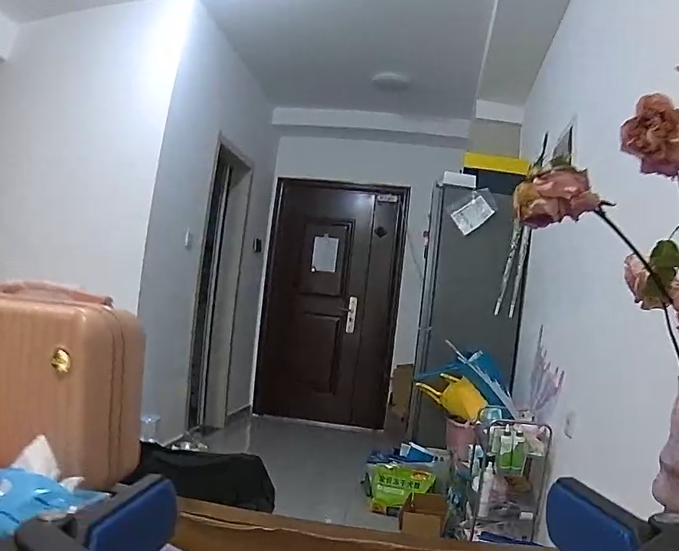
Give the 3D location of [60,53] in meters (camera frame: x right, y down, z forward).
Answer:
(-1.693, -1.404, 3.011)

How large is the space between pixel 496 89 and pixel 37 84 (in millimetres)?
2870

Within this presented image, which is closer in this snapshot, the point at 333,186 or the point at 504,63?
the point at 504,63

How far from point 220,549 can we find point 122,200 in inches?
105.67

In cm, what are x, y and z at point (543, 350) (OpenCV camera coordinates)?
(87.8, 30.8, 233.2)

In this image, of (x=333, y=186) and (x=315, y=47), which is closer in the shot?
(x=315, y=47)

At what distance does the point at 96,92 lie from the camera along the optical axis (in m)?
2.934

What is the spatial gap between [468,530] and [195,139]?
258.8 centimetres

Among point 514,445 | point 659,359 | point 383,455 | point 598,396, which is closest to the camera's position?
point 659,359

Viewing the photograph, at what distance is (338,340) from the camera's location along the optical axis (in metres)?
4.801

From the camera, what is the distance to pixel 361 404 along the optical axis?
4729 mm

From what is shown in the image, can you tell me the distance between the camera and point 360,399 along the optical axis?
4735 mm

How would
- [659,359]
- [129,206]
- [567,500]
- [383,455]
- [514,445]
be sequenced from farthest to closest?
1. [383,455]
2. [129,206]
3. [514,445]
4. [659,359]
5. [567,500]

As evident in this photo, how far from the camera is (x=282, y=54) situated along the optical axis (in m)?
3.734

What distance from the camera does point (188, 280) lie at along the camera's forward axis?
3.457 meters

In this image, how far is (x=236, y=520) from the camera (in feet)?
2.026

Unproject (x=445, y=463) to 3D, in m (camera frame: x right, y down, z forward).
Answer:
(0.527, 0.933, 2.709)

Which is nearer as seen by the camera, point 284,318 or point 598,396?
point 598,396

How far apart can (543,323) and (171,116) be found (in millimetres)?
2167

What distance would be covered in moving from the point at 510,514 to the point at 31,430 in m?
1.814

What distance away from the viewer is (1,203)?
2946 mm

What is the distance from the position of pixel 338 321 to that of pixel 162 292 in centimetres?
200.8

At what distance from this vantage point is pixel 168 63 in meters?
2.894
